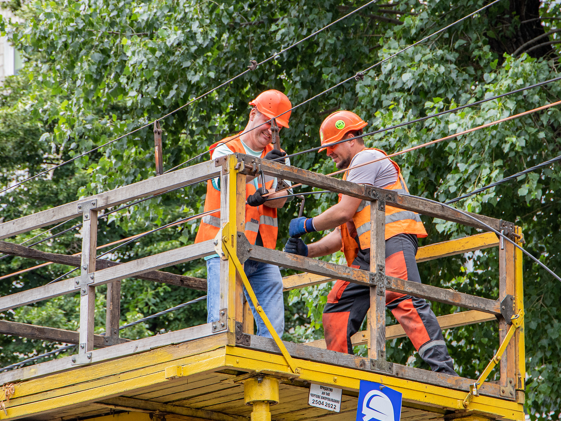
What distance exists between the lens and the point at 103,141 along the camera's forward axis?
24.6 meters

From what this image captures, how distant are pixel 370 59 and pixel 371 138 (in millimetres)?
5373

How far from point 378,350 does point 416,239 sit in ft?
4.53

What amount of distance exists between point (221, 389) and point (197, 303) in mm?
22097

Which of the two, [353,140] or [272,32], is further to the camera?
[272,32]

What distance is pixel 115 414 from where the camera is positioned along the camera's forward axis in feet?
39.3

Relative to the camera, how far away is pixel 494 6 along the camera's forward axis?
21429 mm

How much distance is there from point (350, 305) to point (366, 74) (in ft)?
27.6

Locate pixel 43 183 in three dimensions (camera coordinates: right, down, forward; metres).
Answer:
(-4.11, -0.47, 35.23)

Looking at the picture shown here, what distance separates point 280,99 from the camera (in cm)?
1291

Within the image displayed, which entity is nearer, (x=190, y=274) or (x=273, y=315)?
(x=273, y=315)

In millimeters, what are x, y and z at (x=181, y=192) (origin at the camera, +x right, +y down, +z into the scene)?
(-1156, -205, 23723)

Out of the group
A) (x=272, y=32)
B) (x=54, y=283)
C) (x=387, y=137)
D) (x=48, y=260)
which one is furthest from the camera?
(x=272, y=32)

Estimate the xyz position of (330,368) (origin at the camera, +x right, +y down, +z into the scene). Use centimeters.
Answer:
(26, 82, 1066)

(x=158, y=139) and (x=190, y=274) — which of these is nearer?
(x=158, y=139)

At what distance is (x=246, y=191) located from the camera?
12.2 metres

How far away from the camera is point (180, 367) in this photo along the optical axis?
396 inches

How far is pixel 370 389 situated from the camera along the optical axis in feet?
35.8

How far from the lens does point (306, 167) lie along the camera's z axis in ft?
72.8

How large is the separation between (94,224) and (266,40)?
1240cm

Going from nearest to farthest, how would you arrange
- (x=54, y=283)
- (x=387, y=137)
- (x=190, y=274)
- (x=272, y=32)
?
(x=54, y=283) < (x=387, y=137) < (x=272, y=32) < (x=190, y=274)

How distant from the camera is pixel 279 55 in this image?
2253 cm

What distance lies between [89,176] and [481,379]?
825 inches
